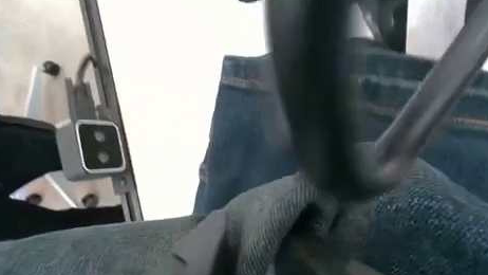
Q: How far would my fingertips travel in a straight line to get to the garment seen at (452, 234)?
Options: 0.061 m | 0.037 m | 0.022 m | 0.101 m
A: 0.061 m
